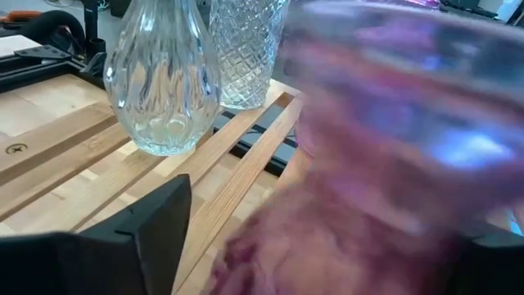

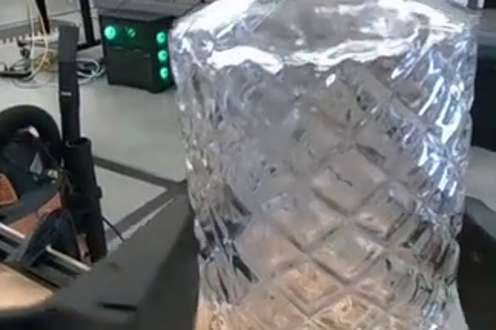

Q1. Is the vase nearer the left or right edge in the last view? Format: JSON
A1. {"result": "right"}

